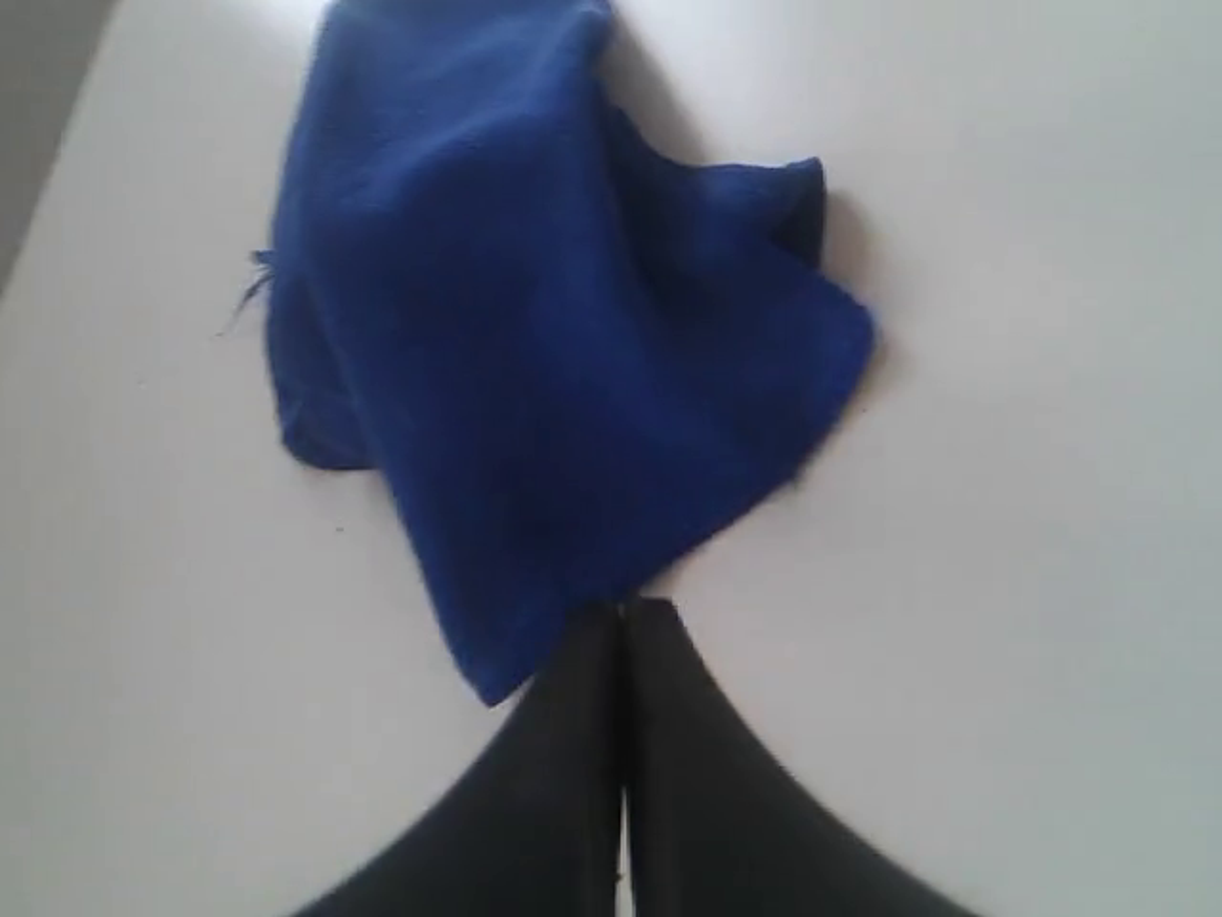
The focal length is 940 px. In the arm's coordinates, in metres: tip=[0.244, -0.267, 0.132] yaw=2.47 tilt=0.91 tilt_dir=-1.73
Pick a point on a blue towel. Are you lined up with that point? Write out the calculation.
Blue towel: pixel (535, 325)
Going straight down, the gripper lands at: (888, 731)
Gap right in the picture ≈ -0.074 m
Gap up in the picture ≈ 0.105 m
Picture right, in the arm's axes = (cos(yaw), sin(yaw)) = (cos(2.47), sin(2.47)) = (-0.783, 0.622)
Picture up, in the arm's axes = (-sin(yaw), cos(yaw)) = (-0.622, -0.783)
Move = gap right × picture right + gap up × picture up = -0.074 × (-0.783, 0.622) + 0.105 × (-0.622, -0.783) = (-0.007, -0.128) m
Goal = tip + move = (0.244, -0.267) + (-0.007, -0.128) = (0.237, -0.395) m
Distance to move = √((-0.007)² + (-0.128)²) = 0.128 m
Lined up (within 0.02 m)? 0.128 ≥ 0.02, so no
